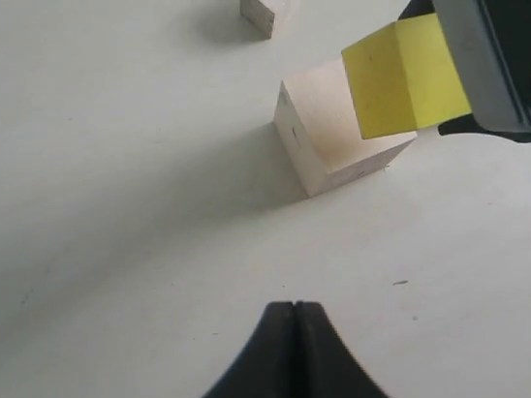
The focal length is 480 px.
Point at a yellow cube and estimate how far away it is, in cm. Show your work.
Pixel: (406, 87)
Opposite edges: (384, 27), (418, 127)
Span in pixels = √((418 − 384)² + (127 − 27)²) = 106 px
Real span ≈ 5.2 cm
Depth = focal length × real span / span in pixels = 480 × 5.2 / 106 = 23.5 cm
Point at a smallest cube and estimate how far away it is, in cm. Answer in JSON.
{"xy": [268, 15], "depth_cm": 42.2}
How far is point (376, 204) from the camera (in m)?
0.43
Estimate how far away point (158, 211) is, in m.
0.40
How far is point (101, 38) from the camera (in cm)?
43.1
